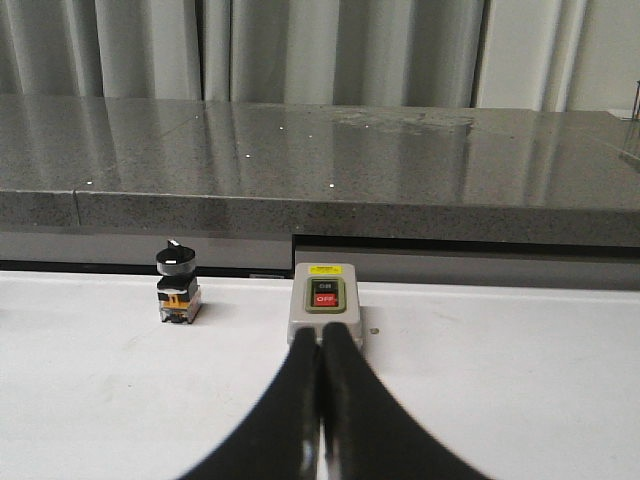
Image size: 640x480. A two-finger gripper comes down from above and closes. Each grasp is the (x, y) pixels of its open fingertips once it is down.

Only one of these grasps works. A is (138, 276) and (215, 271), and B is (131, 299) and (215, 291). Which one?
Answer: A

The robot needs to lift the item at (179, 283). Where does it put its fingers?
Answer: [[145, 277], [208, 270]]

